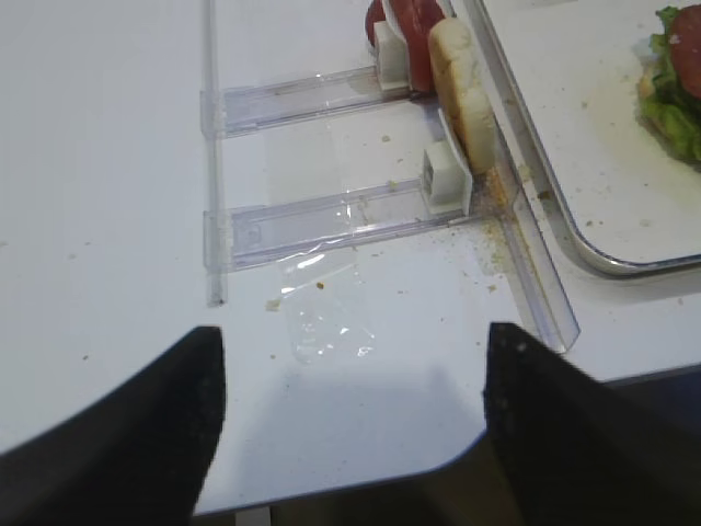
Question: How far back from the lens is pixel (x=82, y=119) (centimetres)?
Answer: 36.7 cm.

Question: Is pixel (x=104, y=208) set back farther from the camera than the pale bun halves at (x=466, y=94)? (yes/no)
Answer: Yes.

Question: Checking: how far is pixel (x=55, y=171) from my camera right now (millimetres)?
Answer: 347 mm.

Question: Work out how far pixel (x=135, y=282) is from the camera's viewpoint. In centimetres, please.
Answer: 29.9 cm.

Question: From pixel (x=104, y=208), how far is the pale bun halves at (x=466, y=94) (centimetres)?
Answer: 22.2 cm.

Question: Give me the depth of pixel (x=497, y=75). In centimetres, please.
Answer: 34.4 cm.

